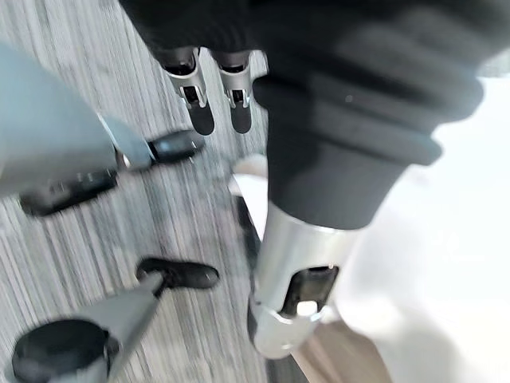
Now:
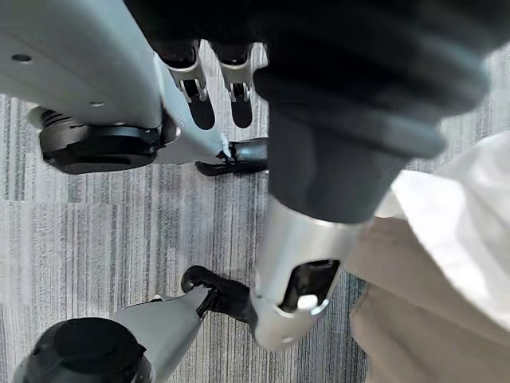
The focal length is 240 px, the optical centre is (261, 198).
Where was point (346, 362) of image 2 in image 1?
hidden
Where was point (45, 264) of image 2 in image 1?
out of view
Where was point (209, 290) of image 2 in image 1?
[161, 272]
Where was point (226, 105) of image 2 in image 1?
[135, 98]
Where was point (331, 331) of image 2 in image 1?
hidden
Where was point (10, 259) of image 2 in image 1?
out of view
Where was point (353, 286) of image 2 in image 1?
hidden
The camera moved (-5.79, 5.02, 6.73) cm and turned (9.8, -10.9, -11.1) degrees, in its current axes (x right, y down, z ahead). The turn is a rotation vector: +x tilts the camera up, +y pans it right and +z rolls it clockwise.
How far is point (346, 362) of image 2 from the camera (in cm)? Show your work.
Match in image 1: hidden, so can't triangulate
Depth by eye ≈ 58.8 cm
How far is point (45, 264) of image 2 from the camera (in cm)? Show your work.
Match in image 1: out of view, so can't triangulate
Depth by eye ≈ 58.6 cm
